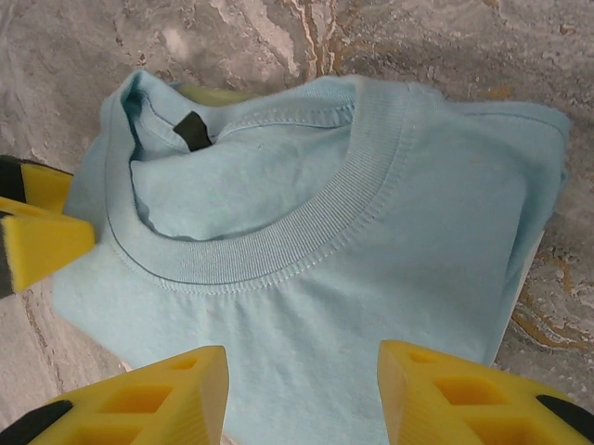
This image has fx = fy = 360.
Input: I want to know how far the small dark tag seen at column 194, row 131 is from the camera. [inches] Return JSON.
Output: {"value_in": 6.4}
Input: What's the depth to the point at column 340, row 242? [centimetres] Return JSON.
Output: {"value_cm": 13.0}
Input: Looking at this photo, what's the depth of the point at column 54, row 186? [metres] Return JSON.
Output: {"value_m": 0.242}
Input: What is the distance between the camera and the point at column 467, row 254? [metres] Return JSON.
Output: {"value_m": 0.117}
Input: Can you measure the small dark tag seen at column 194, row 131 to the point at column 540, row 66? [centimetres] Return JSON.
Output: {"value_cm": 14.1}
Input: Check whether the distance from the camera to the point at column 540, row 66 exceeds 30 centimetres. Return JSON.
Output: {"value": false}
